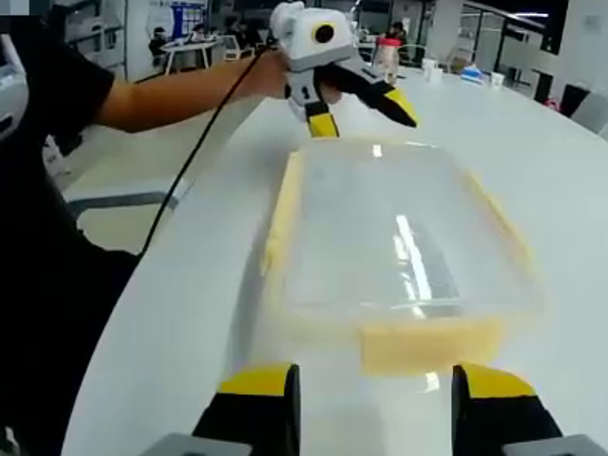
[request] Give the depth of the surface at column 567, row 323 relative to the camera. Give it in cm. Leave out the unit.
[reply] 19
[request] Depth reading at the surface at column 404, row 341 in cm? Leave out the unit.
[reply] 12
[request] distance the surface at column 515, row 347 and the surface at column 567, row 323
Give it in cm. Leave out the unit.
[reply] 6
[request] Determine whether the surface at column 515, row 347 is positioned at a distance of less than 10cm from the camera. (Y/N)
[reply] N
